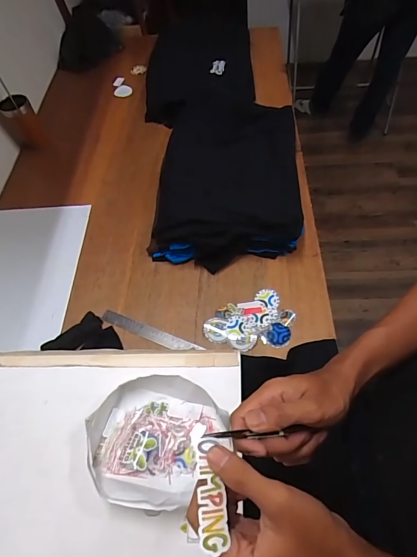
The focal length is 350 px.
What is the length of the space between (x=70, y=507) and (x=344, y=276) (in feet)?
4.891

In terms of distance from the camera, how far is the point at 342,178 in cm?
197.3

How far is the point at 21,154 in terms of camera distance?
1100 mm

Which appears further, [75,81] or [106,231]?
[75,81]

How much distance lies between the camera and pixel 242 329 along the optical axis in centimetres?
77.4

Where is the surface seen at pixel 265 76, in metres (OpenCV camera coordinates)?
(0.223, -0.768, 1.272)

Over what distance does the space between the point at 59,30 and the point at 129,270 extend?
1132mm

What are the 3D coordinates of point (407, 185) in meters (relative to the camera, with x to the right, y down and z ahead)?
(1.178, -0.550, 1.930)

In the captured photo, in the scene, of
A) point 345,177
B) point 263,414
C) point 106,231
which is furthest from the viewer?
point 345,177

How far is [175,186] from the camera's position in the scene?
0.886 meters

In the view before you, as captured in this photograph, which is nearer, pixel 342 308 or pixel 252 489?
pixel 252 489

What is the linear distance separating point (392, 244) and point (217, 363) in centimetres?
155.0

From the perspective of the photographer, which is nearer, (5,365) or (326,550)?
(326,550)

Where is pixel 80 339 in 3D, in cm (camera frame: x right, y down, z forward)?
(-26.6, 12.5, 78.0)

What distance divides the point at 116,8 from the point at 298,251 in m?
1.319

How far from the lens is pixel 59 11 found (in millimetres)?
1391

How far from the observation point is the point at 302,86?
2.201 meters

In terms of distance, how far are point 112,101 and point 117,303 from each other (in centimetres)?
79.1

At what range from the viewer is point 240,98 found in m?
1.096

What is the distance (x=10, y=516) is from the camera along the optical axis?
517 millimetres

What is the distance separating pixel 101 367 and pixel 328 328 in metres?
0.470

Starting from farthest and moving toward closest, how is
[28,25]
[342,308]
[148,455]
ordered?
[342,308] → [28,25] → [148,455]

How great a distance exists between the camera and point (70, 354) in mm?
620
